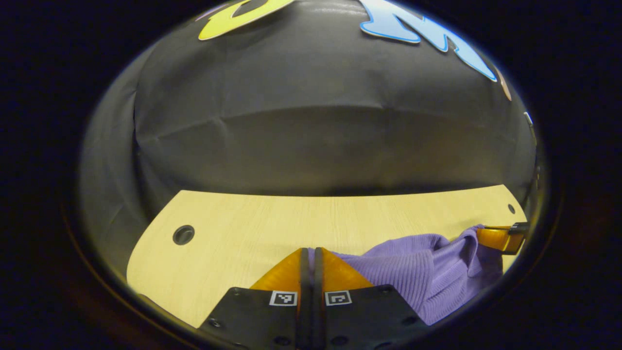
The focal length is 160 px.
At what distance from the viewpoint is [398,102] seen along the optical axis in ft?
0.71

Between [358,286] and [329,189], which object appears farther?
[329,189]

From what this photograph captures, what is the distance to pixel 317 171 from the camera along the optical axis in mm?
301

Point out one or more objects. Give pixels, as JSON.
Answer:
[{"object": "purple garment", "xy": [418, 267]}]

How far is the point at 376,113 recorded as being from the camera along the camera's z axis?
0.771 ft

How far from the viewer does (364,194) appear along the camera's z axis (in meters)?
0.32

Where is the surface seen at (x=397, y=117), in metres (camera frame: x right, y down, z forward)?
(0.159, -0.124, 0.230)

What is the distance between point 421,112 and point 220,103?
15.84 inches

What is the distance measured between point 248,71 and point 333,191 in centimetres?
33.7

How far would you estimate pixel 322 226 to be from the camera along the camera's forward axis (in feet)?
0.77

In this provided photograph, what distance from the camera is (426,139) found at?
9.23 inches

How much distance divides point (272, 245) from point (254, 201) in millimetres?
125

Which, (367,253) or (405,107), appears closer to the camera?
(367,253)

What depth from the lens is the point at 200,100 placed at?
25.6 cm

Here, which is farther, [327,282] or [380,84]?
[380,84]

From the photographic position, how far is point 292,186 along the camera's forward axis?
32.3cm

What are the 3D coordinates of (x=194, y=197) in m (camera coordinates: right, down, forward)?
(-0.283, 0.053, 0.303)

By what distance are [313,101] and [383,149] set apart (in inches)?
6.32
